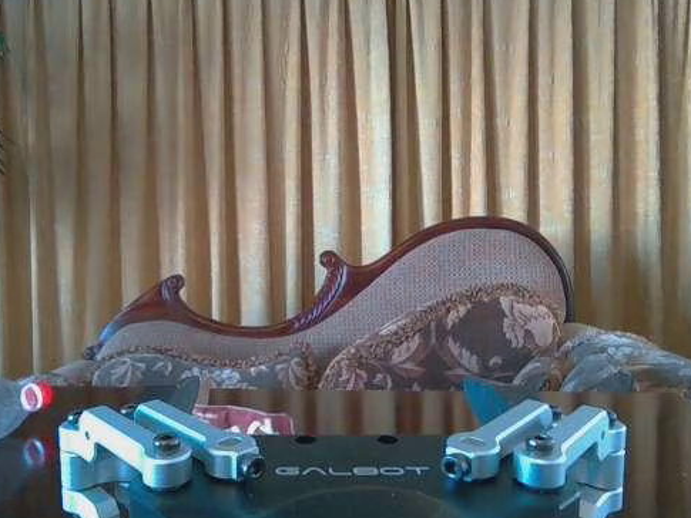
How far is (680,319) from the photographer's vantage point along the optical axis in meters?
2.452

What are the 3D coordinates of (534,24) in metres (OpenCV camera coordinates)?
(0.813, -1.011, 2.448)

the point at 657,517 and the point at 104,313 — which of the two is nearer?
the point at 657,517

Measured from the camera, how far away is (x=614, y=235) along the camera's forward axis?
96.72 inches

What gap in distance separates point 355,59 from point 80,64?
1266mm

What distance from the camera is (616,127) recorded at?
2446 millimetres

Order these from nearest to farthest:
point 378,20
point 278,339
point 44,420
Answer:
point 44,420 → point 278,339 → point 378,20

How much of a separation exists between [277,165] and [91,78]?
95.9 cm

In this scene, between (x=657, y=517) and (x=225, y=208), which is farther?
(x=225, y=208)

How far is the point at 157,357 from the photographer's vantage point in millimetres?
1722

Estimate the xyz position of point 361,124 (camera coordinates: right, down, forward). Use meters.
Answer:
(0.067, -0.589, 2.449)

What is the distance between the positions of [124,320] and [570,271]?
182.6 centimetres

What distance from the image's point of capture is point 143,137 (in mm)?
2488

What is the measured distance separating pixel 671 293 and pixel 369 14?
5.757 feet

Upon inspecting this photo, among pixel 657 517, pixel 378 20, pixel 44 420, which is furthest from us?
pixel 378 20

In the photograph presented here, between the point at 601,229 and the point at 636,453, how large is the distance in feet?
6.917

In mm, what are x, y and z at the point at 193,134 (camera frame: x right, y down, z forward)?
(-690, -565, 2480)

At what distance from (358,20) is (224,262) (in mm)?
1219

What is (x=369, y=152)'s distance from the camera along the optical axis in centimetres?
243.4

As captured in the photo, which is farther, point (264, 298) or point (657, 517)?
point (264, 298)

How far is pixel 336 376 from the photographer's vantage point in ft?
5.402

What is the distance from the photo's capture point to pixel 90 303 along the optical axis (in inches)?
99.67

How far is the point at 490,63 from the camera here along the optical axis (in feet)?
8.080
